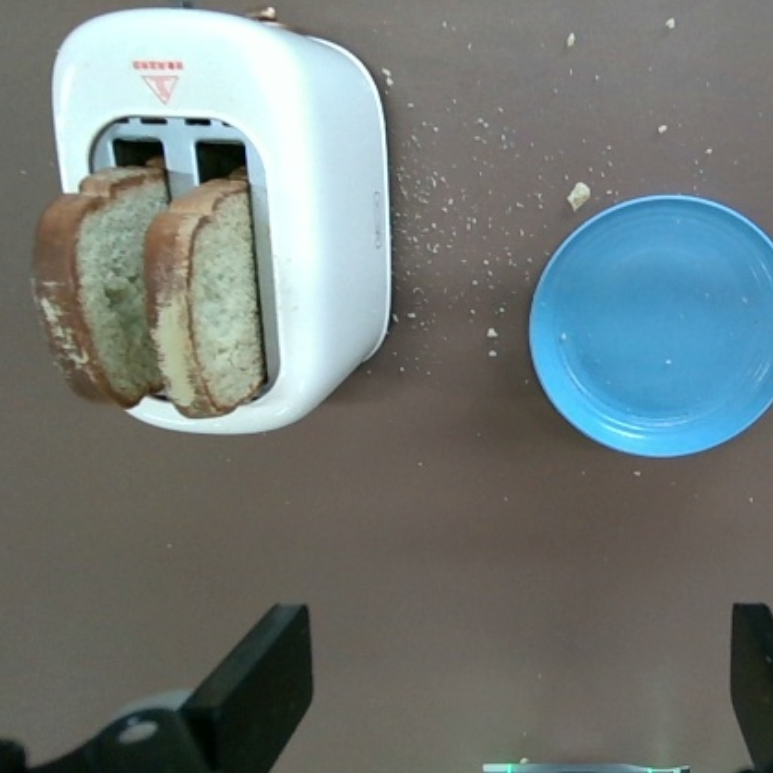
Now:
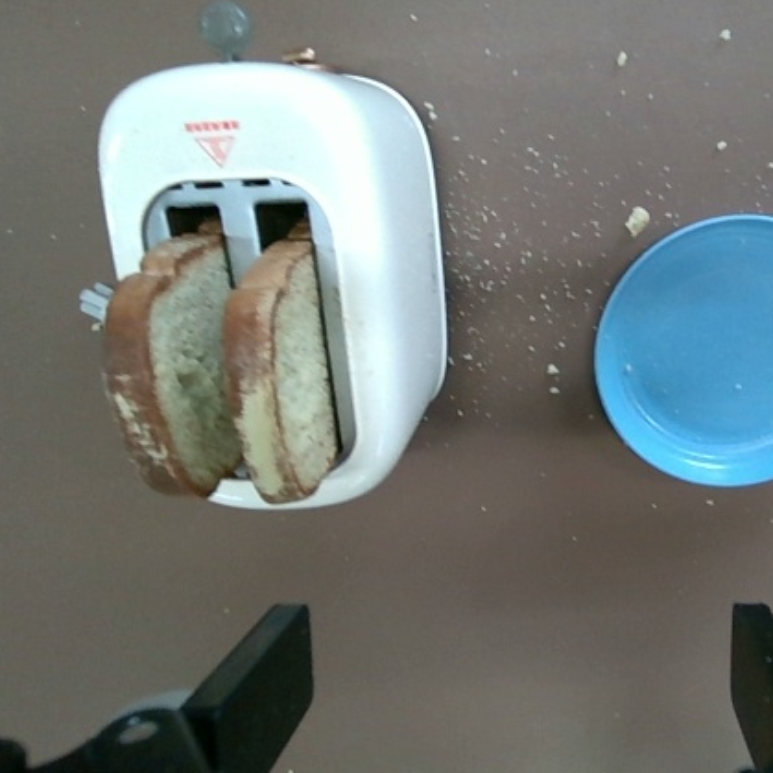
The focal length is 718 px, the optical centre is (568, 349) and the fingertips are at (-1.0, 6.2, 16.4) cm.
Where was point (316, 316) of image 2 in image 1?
[247, 251]
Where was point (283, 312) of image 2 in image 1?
[205, 238]
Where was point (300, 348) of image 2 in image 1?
[225, 277]
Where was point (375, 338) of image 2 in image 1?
[302, 276]
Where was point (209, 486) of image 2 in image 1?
[131, 398]
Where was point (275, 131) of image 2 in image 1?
[217, 74]
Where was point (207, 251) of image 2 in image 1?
[147, 182]
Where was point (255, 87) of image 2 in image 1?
[200, 32]
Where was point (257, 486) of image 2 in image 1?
[173, 399]
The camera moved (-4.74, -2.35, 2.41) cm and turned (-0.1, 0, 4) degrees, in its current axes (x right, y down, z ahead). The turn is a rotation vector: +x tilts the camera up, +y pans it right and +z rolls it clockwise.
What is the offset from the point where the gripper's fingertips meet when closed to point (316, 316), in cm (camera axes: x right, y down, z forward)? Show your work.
Match in image 1: (247, 251)
Lens distortion: small
Without the rotation = (247, 251) rotated by (0.1, 0, -4) degrees = (241, 272)
Shift in x = 241 - 316 = -75 px
Pixels from centre = 241 - 568 = -327 px
Depth = (focal length * move right - pixels from centre * move ahead) / shift = (718 * (-4.74) - (-327) * 2.41) / (-75) = (-3403.32 - (-788.07)) / (-75) = -2615.25 / (-75) = 34.9 cm
Right of the camera = (x - centre x) * depth / focal length = (316 - 568) * 34.9 / 718 = -12.2 cm
Down from the camera = (y - centre y) * depth / focal length = (316 - 349) * 34.9 / 718 = -1.6 cm
From the fingertips = (right, down, depth) - fingertips = (-12.2, -1.6, 34.9) - (-1.0, 6.2, 16.4) = (-11.2, -7.8, 18.5) cm
Between the fingers? no
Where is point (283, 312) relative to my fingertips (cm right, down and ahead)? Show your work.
Match in image 1: (205, 238)
Lens distortion: small
Without the rotation = (205, 238) rotated by (0.1, 0, -4) degrees = (198, 262)
Shift in x = 198 - 283 = -85 px
Pixels from centre = 198 - 568 = -370 px
Depth = (focal length * move right - pixels from centre * move ahead) / shift = (718 * (-4.74) - (-370) * 2.41) / (-85) = (-3403.32 - (-891.7)) / (-85) = -2511.62 / (-85) = 29.5 cm
Right of the camera = (x - centre x) * depth / focal length = (283 - 568) * 29.5 / 718 = -11.7 cm
Down from the camera = (y - centre y) * depth / focal length = (312 - 349) * 29.5 / 718 = -1.5 cm
From the fingertips = (right, down, depth) - fingertips = (-11.7, -1.5, 29.5) - (-1.0, 6.2, 16.4) = (-10.7, -7.7, 13.1) cm
Between the fingers? no
